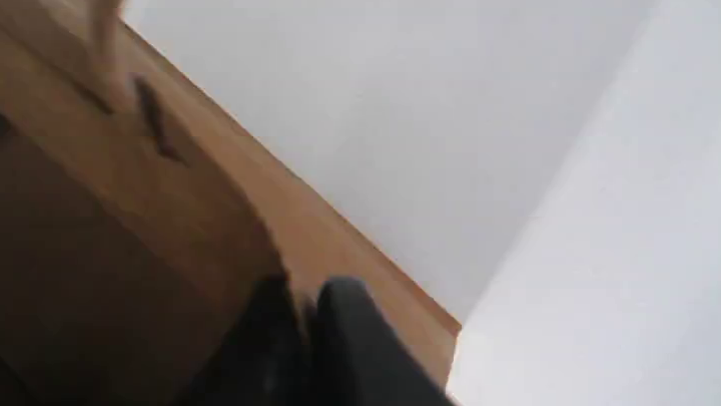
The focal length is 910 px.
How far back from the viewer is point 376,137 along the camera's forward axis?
0.376 metres

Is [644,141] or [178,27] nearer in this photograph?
[644,141]

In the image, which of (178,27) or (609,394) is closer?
(609,394)

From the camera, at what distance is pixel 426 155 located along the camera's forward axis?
365mm

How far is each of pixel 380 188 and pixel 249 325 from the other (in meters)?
0.275

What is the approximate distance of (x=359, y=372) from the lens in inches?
3.59

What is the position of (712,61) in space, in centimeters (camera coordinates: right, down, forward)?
(11.7, -4.7, 30.9)

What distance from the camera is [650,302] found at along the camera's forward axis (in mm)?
323

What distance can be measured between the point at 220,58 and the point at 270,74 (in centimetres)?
2.9

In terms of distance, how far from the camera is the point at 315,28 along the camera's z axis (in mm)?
391

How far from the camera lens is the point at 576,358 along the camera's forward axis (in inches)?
13.25

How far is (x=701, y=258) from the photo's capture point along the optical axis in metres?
0.313

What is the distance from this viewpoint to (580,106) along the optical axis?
33.4 centimetres

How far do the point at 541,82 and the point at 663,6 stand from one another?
0.163 ft

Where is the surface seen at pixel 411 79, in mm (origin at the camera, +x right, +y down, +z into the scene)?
(21, -50, 369)

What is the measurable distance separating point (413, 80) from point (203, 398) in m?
0.294

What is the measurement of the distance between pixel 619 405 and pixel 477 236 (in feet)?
0.251

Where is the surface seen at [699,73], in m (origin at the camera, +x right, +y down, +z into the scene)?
(0.114, -0.044, 0.312)

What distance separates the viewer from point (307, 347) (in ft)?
0.341

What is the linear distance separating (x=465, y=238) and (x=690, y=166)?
0.086 m
